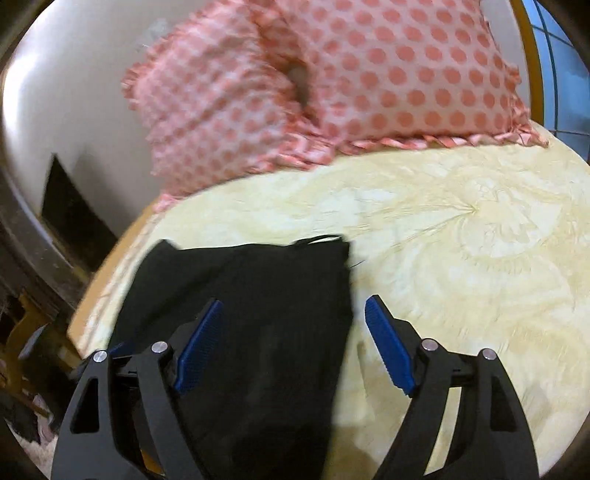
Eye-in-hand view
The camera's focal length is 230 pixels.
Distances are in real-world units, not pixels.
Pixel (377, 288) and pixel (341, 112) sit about 0.301 m from each other.
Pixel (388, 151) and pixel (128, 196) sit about 1.054 m from each other.
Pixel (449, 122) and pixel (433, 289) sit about 0.282 m from each other.
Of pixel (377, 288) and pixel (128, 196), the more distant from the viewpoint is pixel (128, 196).
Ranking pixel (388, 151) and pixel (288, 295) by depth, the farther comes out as pixel (388, 151).
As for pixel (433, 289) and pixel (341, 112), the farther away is pixel (341, 112).
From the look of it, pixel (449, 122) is 0.263 m from the camera.
